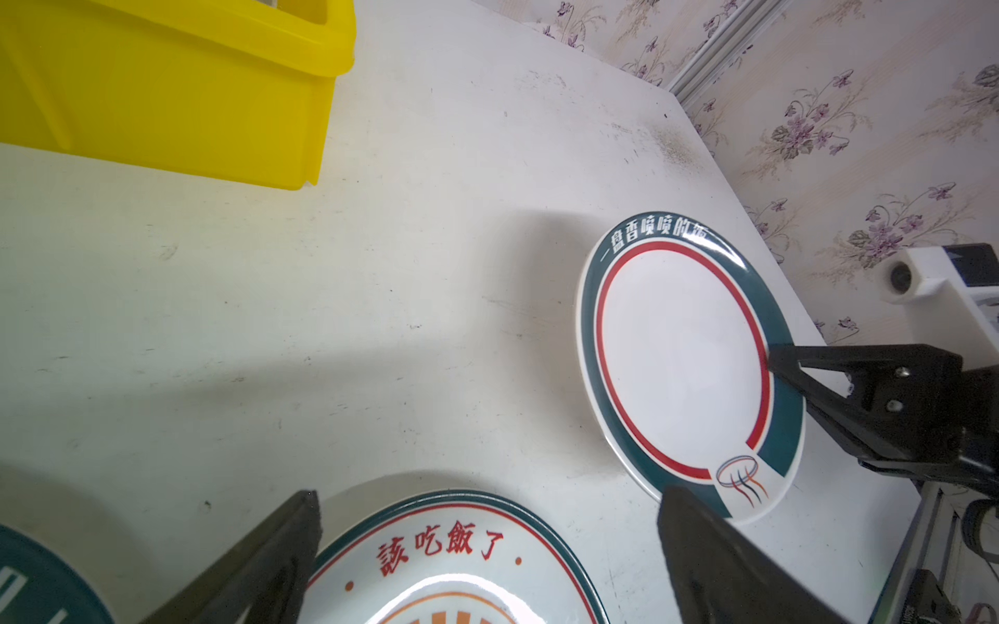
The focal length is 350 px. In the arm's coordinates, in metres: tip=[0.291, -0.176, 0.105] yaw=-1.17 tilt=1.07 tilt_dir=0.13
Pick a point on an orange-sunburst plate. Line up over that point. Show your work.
Orange-sunburst plate: at (449, 545)
Where the gripper would land: (408, 520)
Gap right in the image ≈ 0.022 m
Gap up in the image ≈ -0.009 m
Image right, in the arm's axes = (cos(yaw), sin(yaw)) = (cos(-1.17), sin(-1.17)) = (0.390, -0.921)
Image up, in the arm's axes = (-sin(yaw), cos(yaw)) = (0.921, 0.390)
Move = gap right × image right + gap up × image up = 0.022 × (0.390, -0.921) + (-0.009) × (0.921, 0.390) = (0.000, -0.024) m
Target = tip + move = (0.291, -0.176) + (0.000, -0.024) = (0.291, -0.200) m
Length of the move = √(0.000² + (-0.024)²) = 0.024 m
Lined up before the move (within 0.02 m)? 0.024 ≥ 0.02, so no
